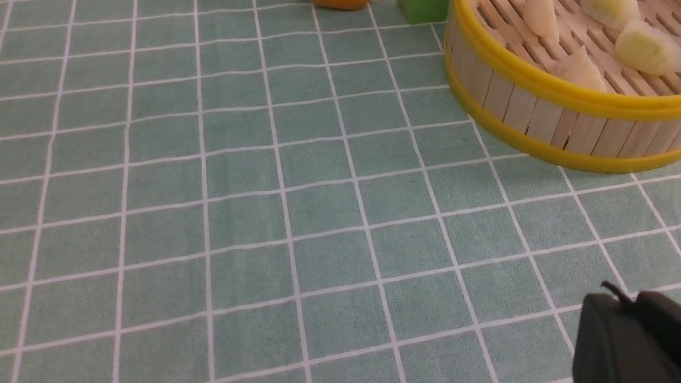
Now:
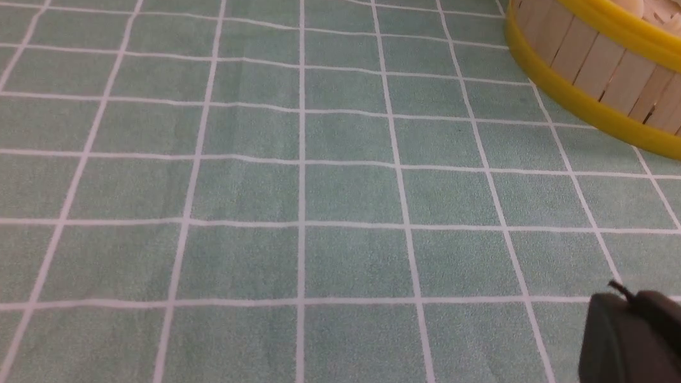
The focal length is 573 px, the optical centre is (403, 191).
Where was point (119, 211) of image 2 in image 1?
[159, 314]
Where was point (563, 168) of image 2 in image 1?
[501, 200]
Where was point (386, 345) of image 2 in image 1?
out of view
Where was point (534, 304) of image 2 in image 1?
[483, 330]
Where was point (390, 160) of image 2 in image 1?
[359, 223]
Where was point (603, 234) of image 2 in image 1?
[535, 256]
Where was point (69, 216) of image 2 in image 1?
[122, 326]
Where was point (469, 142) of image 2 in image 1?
[422, 192]
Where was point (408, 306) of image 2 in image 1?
[387, 351]
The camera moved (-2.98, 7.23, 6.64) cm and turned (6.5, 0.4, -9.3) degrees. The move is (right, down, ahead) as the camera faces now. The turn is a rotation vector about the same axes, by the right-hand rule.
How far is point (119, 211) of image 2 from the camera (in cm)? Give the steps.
Match in image 1: (159, 314)
Lens distortion: small
With the camera's turn undone = (159, 314) rotated by (-6.5, -0.4, 9.3) degrees = (125, 341)
Disparity in y = 341 - 211 = 130 px
Pixels from centre = 341 - 191 = 150 px
Depth = (focal length * move down - pixels from centre * move ahead) / disparity = (573 * 7.23 - 150 * 6.64) / 130 = (4142.79 - 996) / 130 = 3146.79 / 130 = 24.2 cm
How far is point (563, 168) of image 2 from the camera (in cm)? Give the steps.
Match in image 1: (501, 200)
Lens distortion: small
With the camera's turn undone = (501, 200) rotated by (-6.5, -0.4, 9.3) degrees = (490, 281)
Disparity in y = 281 - 168 = 113 px
Pixels from centre = 281 - 191 = 90 px
Depth = (focal length * move down - pixels from centre * move ahead) / disparity = (573 * 7.23 - 90 * 6.64) / 113 = (4142.79 - 597.6) / 113 = 3545.19 / 113 = 31.4 cm
